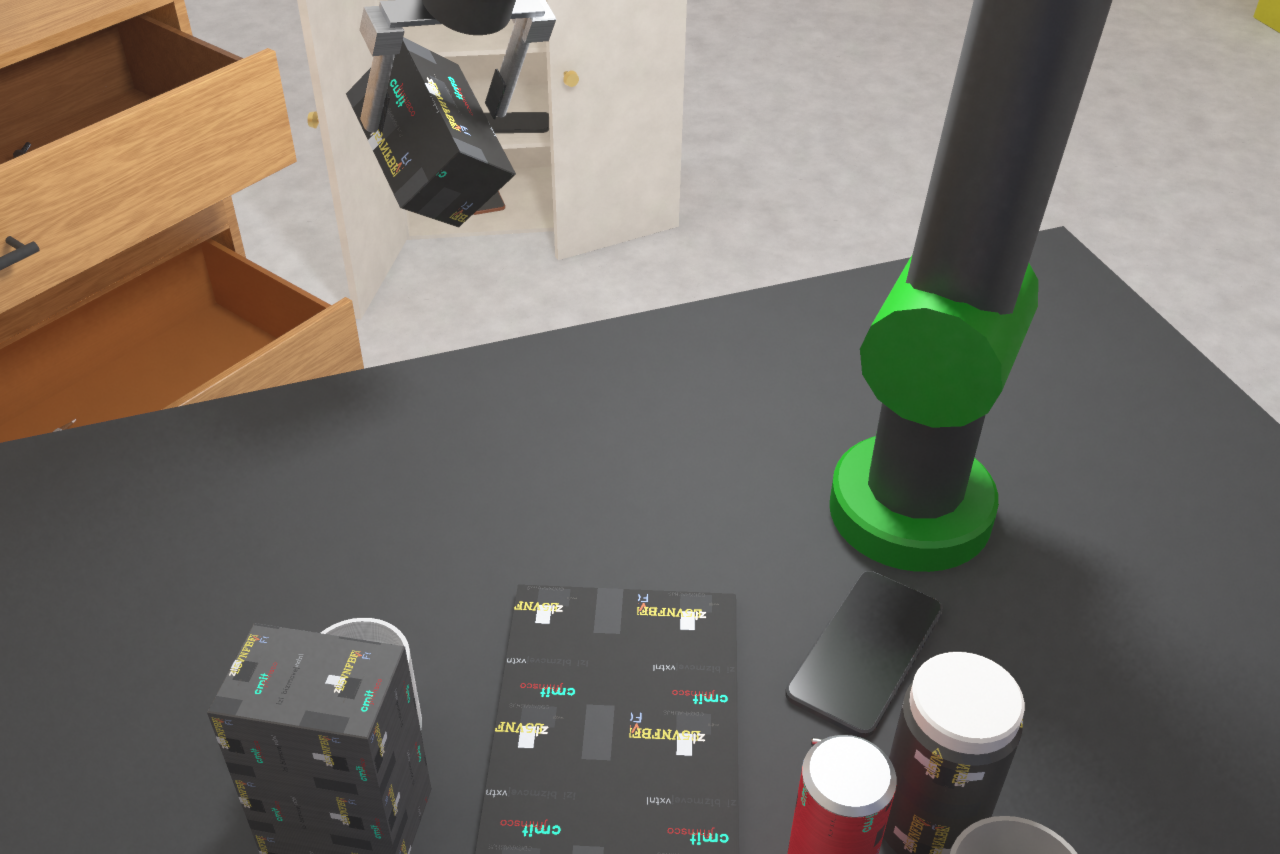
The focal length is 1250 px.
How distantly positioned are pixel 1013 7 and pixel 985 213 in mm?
134

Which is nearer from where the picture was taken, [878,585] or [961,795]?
[961,795]

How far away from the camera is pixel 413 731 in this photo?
0.782m

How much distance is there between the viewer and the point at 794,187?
2641 millimetres

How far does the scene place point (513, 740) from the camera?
0.864 metres

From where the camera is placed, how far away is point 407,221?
2.460 meters

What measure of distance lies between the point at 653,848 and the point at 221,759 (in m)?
0.305

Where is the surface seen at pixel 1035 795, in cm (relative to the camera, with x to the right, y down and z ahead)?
(26.7, 24.9, 84.6)

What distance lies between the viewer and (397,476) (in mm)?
1069

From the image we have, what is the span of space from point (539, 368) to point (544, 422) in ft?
0.252

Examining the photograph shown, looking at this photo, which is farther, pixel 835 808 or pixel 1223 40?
pixel 1223 40

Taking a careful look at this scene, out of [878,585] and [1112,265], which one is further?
[1112,265]

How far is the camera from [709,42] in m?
3.154

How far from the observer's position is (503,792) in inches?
32.82

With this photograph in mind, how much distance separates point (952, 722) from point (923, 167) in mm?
2164

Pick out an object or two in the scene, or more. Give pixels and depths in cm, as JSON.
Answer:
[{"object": "jar", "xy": [951, 750], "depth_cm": 72.2}]

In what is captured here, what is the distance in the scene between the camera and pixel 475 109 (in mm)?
1032

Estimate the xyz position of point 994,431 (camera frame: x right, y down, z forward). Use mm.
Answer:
(317, 4, 1119)
